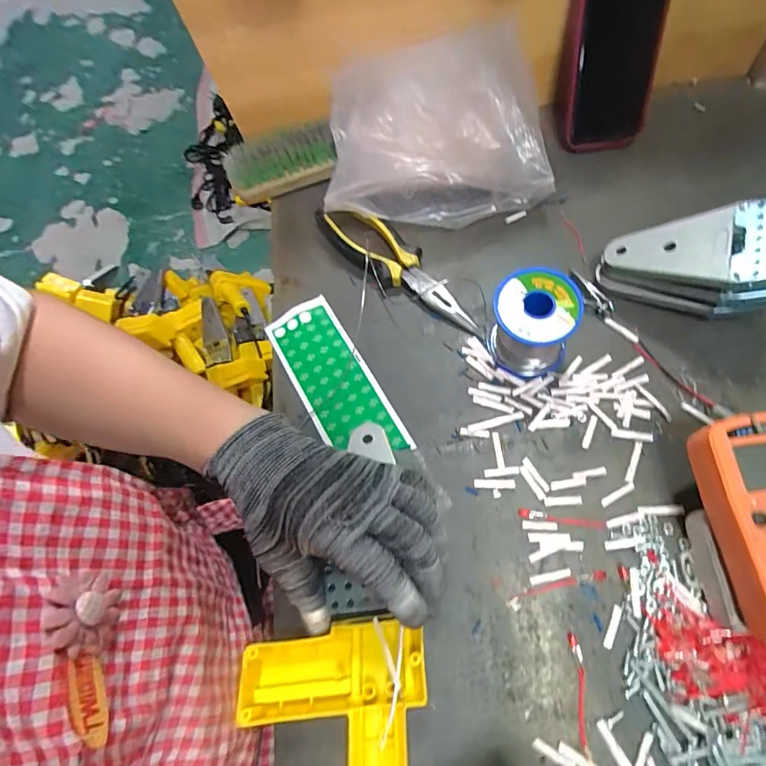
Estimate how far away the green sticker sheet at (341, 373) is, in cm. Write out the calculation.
Opposite edges: (305, 301), (397, 451)
True span across the view ≈ 14.9 cm
Apparent span = sqrt((397 - 305)^2 + (451 - 301)^2) = 176 px
Focal length ≈ 440 px
Depth = focal length * true span / apparent span = 440 * 14.9 / 176 = 37.2 cm
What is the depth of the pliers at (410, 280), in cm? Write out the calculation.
Opposite edges: (329, 212), (483, 341)
True span across the view ≈ 18.2 cm
Apparent span = sqrt((483 - 329)^2 + (341 - 212)^2) = 201 px
Depth = focal length * true span / apparent span = 440 * 18.2 / 201 = 39.8 cm
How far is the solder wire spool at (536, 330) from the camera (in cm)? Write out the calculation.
Opposite edges: (535, 267), (535, 377)
True span across the view ≈ 8.9 cm
Apparent span = 377 - 267 = 110 px
Depth = focal length * true span / apparent span = 440 * 8.9 / 110 = 35.6 cm
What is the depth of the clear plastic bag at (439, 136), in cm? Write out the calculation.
Opposite edges: (326, 191), (555, 189)
True span across the view ≈ 21.3 cm
Apparent span = sqrt((555 - 326)^2 + (191 - 189)^2) = 229 px
Depth = focal length * true span / apparent span = 440 * 21.3 / 229 = 40.9 cm
